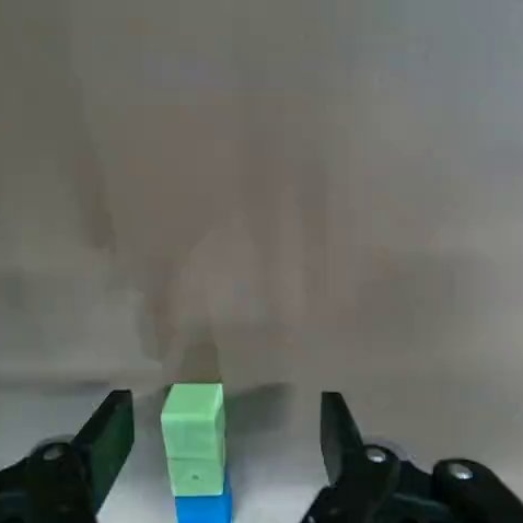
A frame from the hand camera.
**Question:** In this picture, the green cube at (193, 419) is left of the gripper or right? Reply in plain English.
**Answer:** With the gripper as reference, the green cube at (193, 419) sits to the left.

